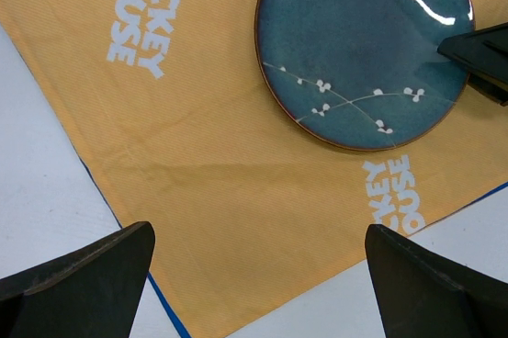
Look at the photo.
Q: I want to know the distance between the gripper fingertips and the plate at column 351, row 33.
A: About 10.7 inches.
